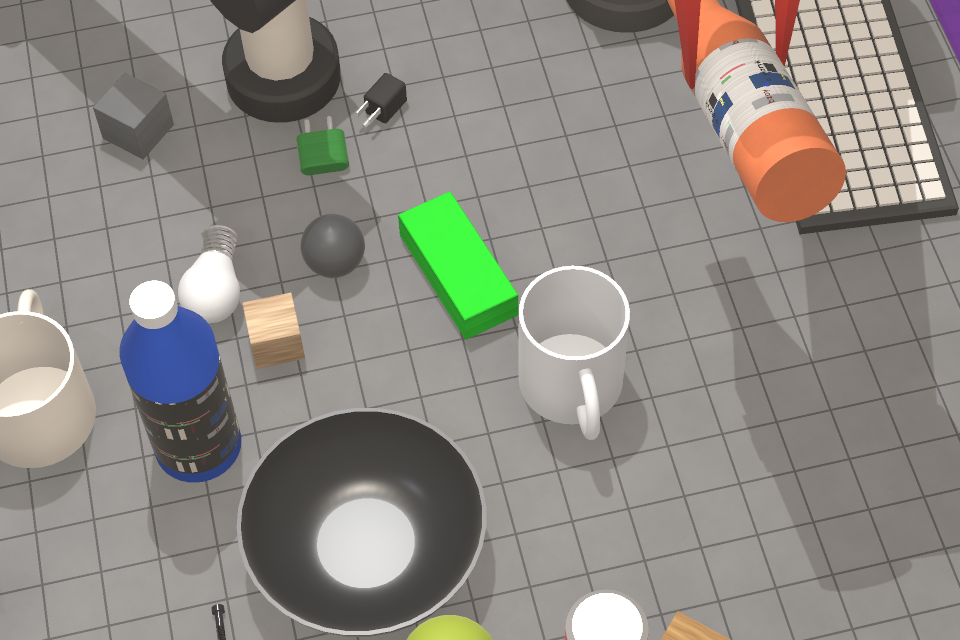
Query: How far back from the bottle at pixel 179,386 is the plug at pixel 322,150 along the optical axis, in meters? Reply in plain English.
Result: Close to 0.26 m.
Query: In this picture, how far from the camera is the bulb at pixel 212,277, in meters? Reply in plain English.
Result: Somewhere near 1.41 m.
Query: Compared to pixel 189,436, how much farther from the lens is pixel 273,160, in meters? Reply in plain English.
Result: Close to 0.22 m.
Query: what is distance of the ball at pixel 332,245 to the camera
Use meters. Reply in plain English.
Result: Maybe 1.42 m.
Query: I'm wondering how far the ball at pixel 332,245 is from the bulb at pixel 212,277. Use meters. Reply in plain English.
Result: Roughly 0.10 m.
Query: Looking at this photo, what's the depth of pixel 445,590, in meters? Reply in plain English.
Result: I'd estimate 1.30 m.
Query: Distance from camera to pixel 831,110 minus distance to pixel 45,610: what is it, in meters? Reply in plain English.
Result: Depth difference is 0.20 m.
